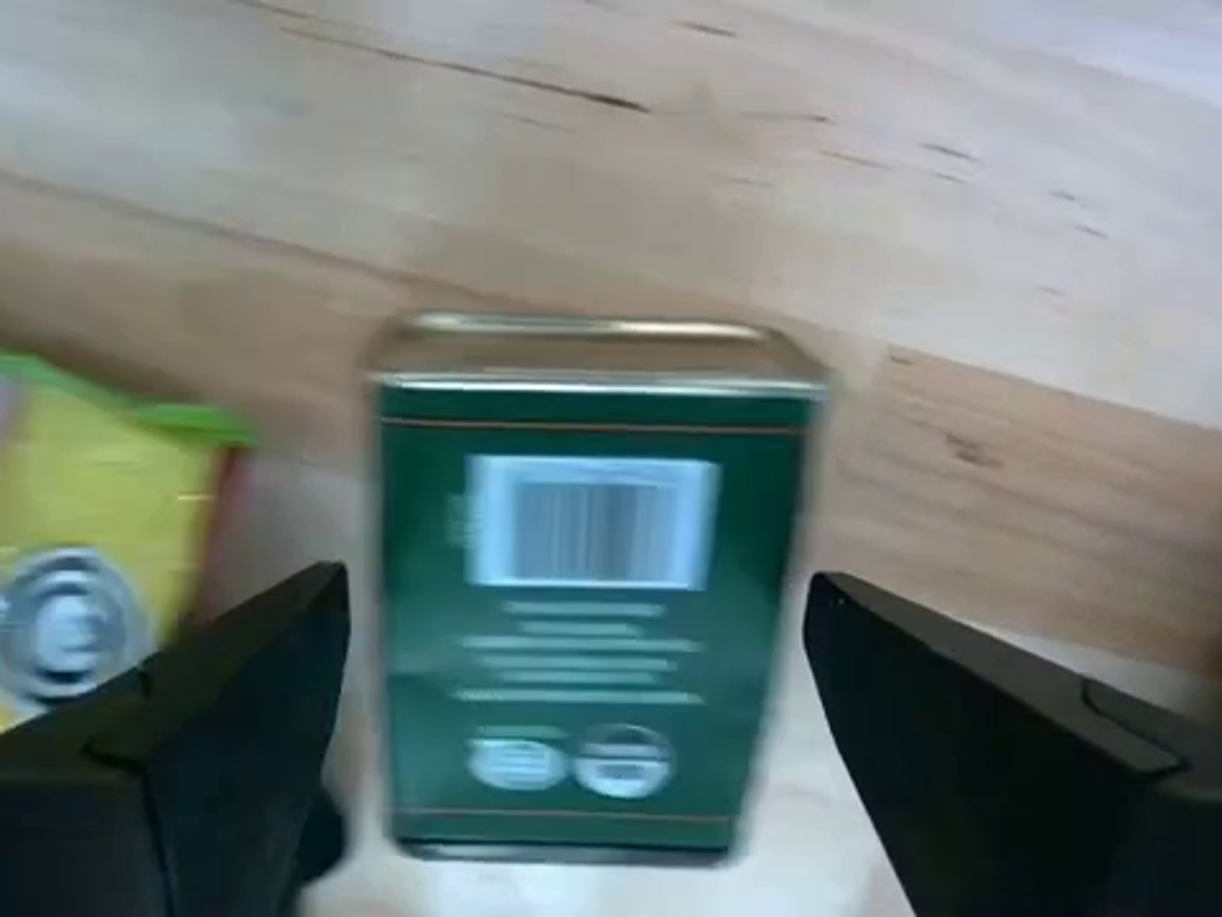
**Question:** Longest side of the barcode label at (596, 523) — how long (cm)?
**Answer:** About 3 cm

